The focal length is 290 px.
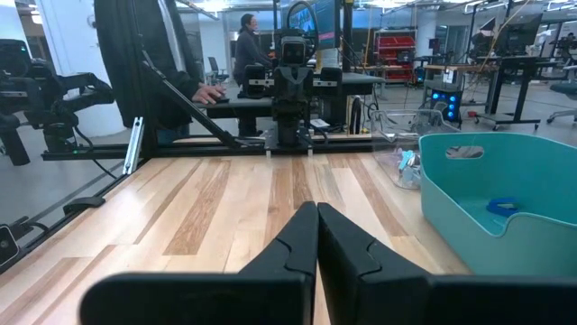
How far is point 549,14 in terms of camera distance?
3608mm

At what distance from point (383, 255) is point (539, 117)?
4548mm

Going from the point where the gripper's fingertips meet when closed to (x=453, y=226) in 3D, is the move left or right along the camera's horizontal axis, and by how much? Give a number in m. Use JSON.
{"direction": "right", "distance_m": 0.188}

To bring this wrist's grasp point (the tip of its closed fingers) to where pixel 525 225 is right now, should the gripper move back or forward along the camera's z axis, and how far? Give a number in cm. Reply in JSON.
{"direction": "forward", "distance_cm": 13.2}

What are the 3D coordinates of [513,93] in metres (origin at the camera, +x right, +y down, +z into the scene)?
(3.151, -1.008, 4.113)

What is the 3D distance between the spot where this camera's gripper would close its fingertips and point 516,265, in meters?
0.256

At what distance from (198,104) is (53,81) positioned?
49.2 cm

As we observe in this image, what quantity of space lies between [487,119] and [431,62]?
43.83 inches

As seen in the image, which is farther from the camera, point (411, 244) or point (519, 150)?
point (519, 150)

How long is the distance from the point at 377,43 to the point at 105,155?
157.55 inches

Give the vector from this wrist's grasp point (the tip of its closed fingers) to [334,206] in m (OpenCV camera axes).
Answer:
(0.063, 0.052, 0.391)

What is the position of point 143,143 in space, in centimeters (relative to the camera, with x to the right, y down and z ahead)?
(-37.2, -5.5, 73.7)

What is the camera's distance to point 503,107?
3.742 meters

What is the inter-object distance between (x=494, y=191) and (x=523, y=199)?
3.9cm

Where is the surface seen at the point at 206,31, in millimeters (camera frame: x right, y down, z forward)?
(-1201, -1907, 4172)

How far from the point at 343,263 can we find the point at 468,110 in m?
4.467

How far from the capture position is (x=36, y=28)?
11.136ft

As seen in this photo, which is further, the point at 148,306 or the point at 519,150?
the point at 519,150

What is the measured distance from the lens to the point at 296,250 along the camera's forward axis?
6.8cm

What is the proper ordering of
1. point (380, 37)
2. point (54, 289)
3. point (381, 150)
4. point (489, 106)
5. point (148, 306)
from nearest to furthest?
point (148, 306)
point (54, 289)
point (381, 150)
point (489, 106)
point (380, 37)

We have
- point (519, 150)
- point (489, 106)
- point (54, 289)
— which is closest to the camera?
point (54, 289)

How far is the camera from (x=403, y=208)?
487 mm

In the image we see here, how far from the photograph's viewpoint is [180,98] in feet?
2.339

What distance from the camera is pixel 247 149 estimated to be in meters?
0.762

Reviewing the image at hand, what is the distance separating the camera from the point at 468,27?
3.895 metres

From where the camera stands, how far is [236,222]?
1.500ft

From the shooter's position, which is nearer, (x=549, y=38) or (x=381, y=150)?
(x=381, y=150)
